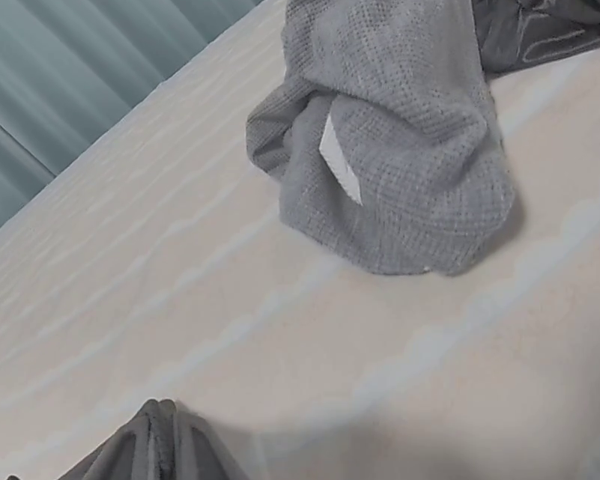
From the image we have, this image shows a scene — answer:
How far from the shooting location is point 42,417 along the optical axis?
255 millimetres

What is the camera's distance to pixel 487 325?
16.3 centimetres

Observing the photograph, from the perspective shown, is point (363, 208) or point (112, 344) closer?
point (363, 208)

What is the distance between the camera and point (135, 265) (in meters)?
0.344

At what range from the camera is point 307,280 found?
229mm

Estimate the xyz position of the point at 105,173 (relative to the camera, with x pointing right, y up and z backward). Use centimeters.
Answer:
(-35.7, 12.7, -65.8)

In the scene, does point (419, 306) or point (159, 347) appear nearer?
point (419, 306)

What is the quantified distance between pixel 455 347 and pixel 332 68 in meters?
0.145

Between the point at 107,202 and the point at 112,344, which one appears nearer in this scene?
the point at 112,344

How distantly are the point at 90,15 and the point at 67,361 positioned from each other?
1213 millimetres

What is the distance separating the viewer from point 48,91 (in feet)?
3.634

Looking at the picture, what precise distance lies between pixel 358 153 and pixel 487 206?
60 mm

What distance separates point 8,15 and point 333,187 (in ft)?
4.510

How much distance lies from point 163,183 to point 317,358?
1.077ft

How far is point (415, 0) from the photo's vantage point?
18.7cm

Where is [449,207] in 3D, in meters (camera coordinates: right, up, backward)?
(0.060, 0.013, -0.162)

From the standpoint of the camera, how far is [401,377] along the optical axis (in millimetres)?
167

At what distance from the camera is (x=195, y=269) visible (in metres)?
0.292

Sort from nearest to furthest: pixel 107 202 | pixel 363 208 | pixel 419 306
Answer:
pixel 419 306
pixel 363 208
pixel 107 202

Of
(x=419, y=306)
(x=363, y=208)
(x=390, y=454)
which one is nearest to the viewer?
(x=390, y=454)

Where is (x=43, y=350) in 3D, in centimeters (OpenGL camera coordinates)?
(-25.0, -11.9, -32.6)

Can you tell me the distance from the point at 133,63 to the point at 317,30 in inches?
47.04

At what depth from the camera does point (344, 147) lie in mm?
194
